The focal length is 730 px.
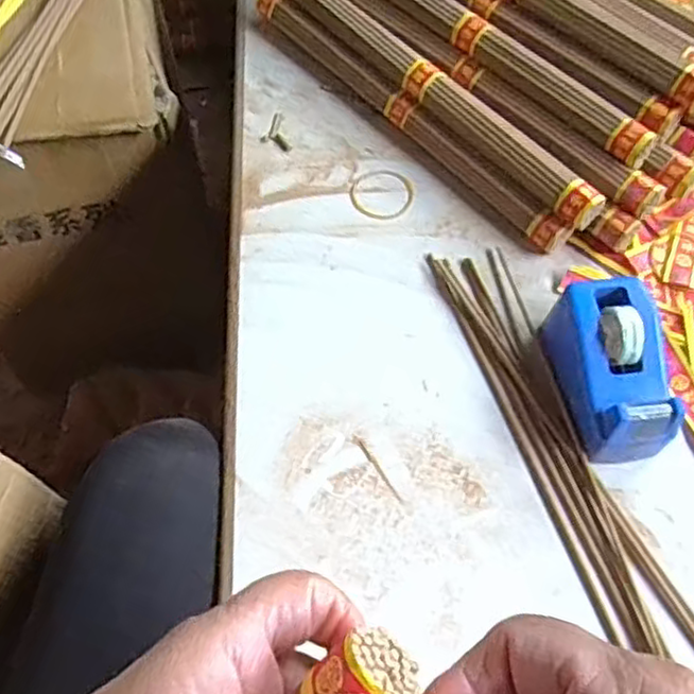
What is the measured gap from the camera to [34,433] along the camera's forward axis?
889 mm

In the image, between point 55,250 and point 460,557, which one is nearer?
point 460,557

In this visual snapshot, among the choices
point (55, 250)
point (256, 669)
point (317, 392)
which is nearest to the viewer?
point (256, 669)

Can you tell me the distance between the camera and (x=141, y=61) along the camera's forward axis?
0.637 metres

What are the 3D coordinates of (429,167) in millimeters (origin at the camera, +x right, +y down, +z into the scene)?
(60, -132, 536)

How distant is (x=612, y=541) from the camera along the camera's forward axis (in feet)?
1.328

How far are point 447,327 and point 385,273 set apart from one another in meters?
0.057

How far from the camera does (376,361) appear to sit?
1.519 ft

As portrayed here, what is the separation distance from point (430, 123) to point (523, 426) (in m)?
0.233

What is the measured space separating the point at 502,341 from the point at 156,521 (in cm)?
23.7

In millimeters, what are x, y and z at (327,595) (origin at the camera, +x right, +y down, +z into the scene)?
(-6, 77, 227)

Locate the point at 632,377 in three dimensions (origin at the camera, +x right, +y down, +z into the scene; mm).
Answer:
(164, 17, 419)

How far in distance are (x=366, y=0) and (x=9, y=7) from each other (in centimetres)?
31.9

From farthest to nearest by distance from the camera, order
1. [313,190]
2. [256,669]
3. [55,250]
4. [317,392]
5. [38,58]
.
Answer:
[55,250] → [38,58] → [313,190] → [317,392] → [256,669]

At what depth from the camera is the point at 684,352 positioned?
0.465 metres

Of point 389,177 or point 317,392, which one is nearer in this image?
point 317,392

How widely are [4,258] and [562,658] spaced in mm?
649

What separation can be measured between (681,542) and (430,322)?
0.196m

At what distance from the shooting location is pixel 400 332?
0.474 metres

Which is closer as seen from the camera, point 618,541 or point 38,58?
point 618,541

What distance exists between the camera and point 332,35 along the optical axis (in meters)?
0.570

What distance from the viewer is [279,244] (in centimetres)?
50.1

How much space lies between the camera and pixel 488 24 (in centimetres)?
51.9
